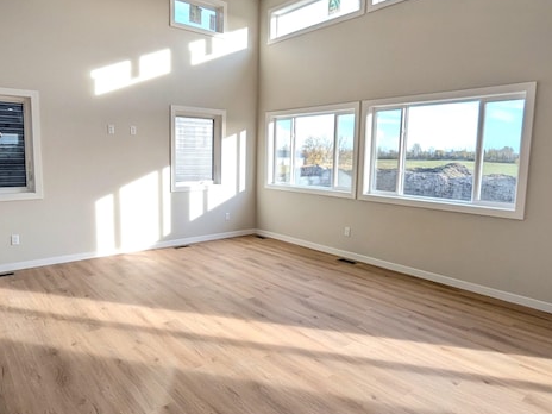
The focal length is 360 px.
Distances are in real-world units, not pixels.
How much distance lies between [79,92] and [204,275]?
2.87m

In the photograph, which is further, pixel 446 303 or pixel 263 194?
pixel 263 194

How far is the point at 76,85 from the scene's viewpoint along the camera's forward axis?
443 centimetres

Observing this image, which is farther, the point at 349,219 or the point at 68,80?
the point at 349,219

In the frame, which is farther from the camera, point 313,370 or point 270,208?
point 270,208

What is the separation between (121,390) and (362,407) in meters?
1.45

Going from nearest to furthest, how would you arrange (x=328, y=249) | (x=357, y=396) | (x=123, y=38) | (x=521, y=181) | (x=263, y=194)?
1. (x=357, y=396)
2. (x=521, y=181)
3. (x=123, y=38)
4. (x=328, y=249)
5. (x=263, y=194)

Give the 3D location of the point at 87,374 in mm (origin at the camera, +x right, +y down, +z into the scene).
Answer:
(-1254, 1106, 2353)

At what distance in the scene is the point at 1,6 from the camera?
12.4ft

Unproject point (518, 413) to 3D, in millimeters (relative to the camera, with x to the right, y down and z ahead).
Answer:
(1384, 1187, 2299)

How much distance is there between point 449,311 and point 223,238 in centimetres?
369

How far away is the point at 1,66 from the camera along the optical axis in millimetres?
3855

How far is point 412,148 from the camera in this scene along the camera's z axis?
4674 mm

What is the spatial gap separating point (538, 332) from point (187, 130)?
492 centimetres

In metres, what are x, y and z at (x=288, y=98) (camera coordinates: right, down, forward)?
(0.19, -1.80, 5.97)

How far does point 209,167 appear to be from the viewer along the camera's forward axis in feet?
20.1

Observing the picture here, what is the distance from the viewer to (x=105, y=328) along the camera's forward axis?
2.96 m

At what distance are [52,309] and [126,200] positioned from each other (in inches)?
83.6

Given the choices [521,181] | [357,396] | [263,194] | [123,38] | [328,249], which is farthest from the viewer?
[263,194]

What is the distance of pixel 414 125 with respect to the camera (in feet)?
15.2

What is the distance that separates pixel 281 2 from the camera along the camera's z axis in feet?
19.2

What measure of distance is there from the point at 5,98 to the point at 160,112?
1.95 meters

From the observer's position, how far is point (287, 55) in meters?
5.88
